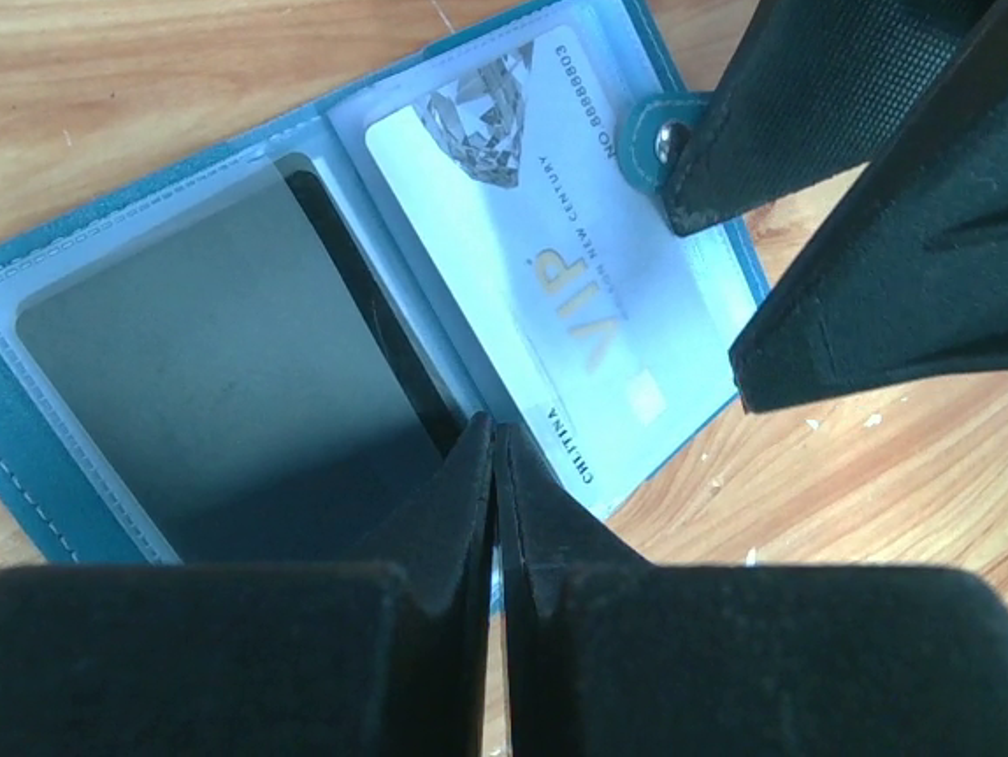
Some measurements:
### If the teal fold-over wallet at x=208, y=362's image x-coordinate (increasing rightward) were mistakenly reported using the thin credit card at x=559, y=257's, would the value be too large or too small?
too large

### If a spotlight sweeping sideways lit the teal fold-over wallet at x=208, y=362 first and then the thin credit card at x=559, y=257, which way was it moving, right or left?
right

